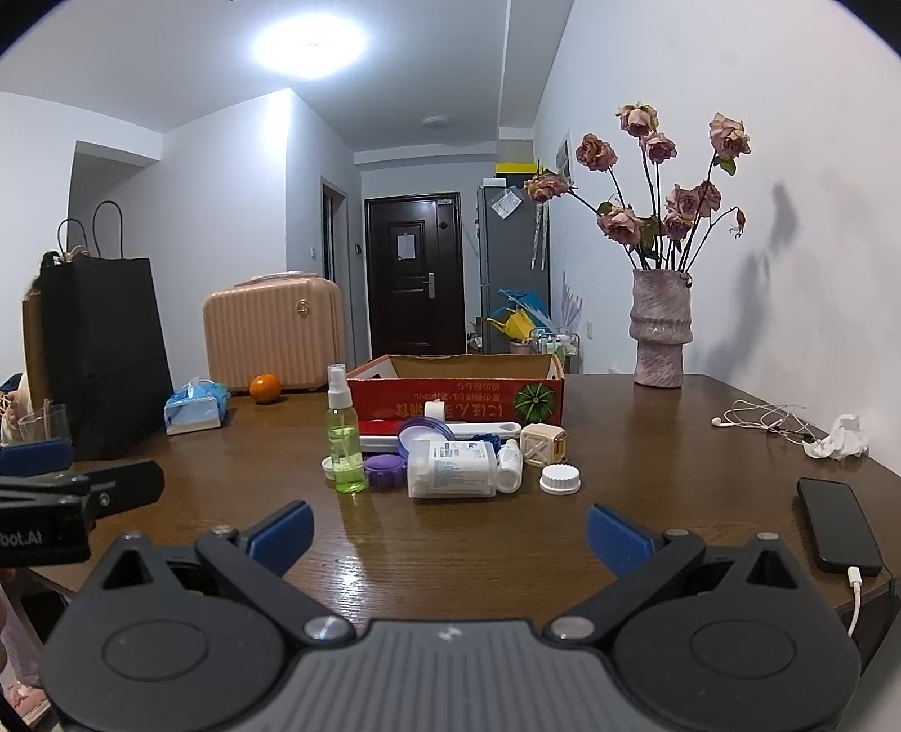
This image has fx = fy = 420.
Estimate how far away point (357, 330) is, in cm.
478.1
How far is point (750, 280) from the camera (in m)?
0.69
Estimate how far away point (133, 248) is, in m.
2.78
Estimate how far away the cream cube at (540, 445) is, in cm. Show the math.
Physical size ≈ 5.2 cm
Opposite edges: (520, 445), (566, 445)
Size in the image = 566 − 520 = 46 px
Depth = focal length × physical size ÷ size in the image = 420 × 5.2 ÷ 46 = 47.5 cm
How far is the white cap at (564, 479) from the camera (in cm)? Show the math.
Physical size ≈ 4.1 cm
Opposite edges: (539, 479), (580, 479)
Size in the image = 580 − 539 = 41 px
Depth = focal length × physical size ÷ size in the image = 420 × 4.1 ÷ 41 = 42.0 cm
